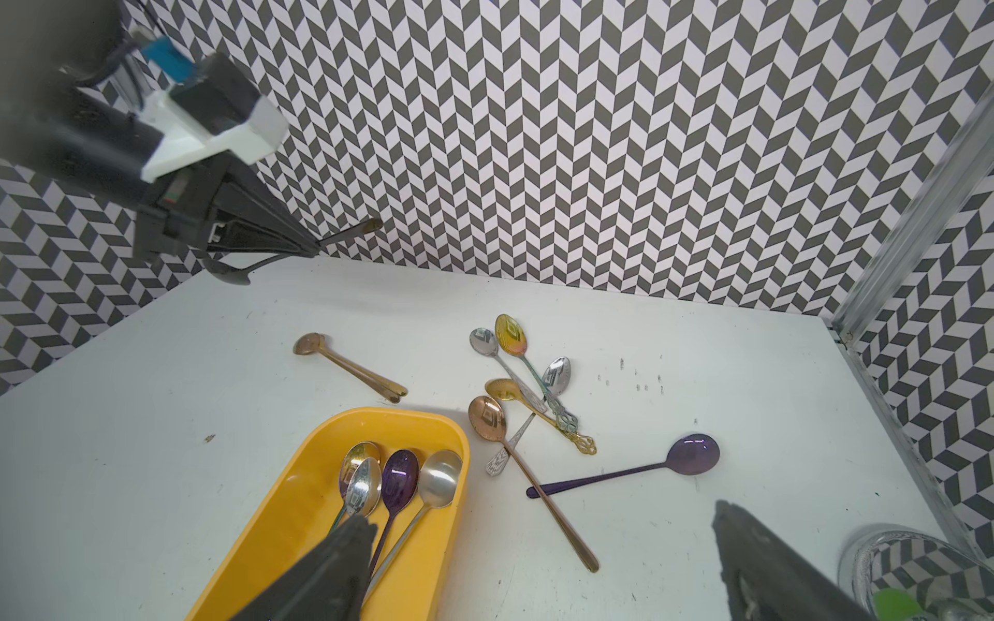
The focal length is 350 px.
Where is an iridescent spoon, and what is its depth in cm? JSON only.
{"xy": [512, 339], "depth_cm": 50.4}
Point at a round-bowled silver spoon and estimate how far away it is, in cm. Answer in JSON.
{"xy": [557, 373], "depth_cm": 46.7}
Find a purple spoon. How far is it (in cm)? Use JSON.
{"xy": [695, 454], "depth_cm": 37.9}
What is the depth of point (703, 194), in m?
0.486
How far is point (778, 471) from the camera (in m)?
0.388
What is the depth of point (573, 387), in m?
0.466
